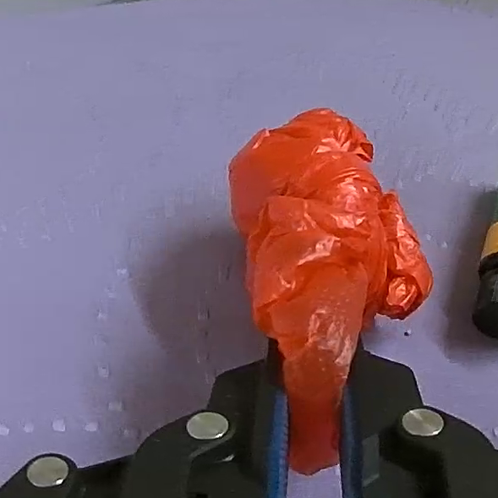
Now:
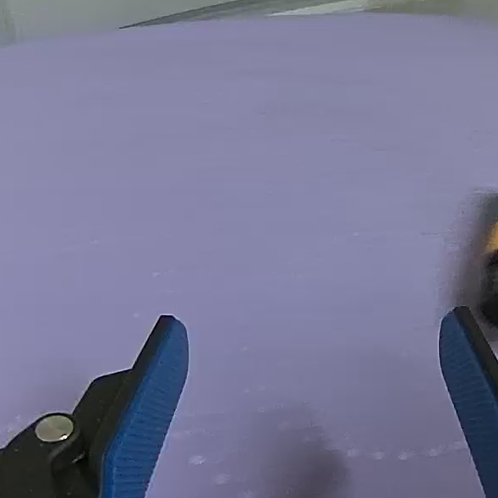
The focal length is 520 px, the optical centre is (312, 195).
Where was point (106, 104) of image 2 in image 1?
[73, 86]
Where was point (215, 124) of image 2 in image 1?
[188, 109]
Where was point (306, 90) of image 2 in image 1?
[286, 74]
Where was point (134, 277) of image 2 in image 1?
[100, 277]
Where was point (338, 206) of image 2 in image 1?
hidden
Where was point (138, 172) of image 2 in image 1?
[106, 160]
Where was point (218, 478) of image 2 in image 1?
out of view
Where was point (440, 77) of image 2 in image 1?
[426, 63]
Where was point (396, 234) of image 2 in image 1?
hidden
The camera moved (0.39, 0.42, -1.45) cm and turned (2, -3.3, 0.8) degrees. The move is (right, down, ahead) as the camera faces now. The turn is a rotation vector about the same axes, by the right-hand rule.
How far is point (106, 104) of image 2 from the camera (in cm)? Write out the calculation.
In image 1: (73, 86)
Lens distortion: too large to triangulate
Estimated depth ≈ 25.7 cm
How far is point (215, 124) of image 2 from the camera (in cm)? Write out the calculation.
In image 1: (188, 109)
Lens distortion: small
Without the rotation = (188, 109) rotated by (-2, 3.3, -0.8) degrees = (219, 130)
Parallax in y = 130 − 124 = 6 px, too small to triangulate
Estimated depth ≈ 24.3 cm
